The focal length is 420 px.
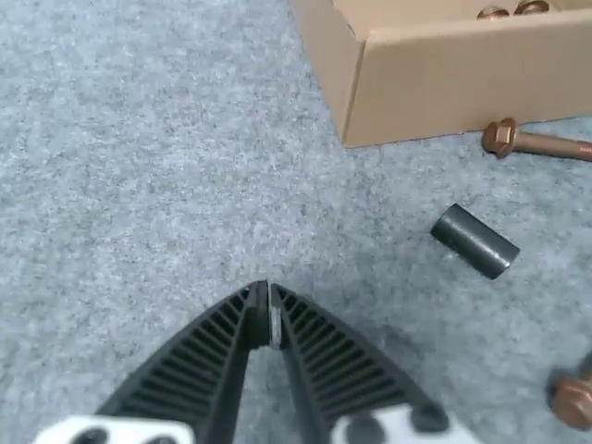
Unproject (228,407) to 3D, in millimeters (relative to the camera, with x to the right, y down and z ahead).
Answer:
(-15, 41, 93)

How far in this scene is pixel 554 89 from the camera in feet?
0.71

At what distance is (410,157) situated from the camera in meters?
0.22

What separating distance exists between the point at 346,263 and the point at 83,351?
11.4 centimetres

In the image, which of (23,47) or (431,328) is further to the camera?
(23,47)

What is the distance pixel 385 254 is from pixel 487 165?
0.08 meters

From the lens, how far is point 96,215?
0.639ft

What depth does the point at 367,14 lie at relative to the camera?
28.1 centimetres

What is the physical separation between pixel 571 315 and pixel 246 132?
0.18 metres

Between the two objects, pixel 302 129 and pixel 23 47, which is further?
pixel 23 47

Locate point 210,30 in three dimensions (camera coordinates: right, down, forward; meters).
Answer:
(-0.054, -0.124, 0.270)

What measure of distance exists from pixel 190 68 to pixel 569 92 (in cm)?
21.0

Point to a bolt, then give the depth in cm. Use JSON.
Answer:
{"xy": [532, 141], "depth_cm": 21.8}

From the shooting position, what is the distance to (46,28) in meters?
0.26

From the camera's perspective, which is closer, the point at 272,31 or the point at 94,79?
the point at 94,79

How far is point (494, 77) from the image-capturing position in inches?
7.85

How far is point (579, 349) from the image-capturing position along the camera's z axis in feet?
0.57

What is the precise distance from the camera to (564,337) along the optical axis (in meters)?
0.18
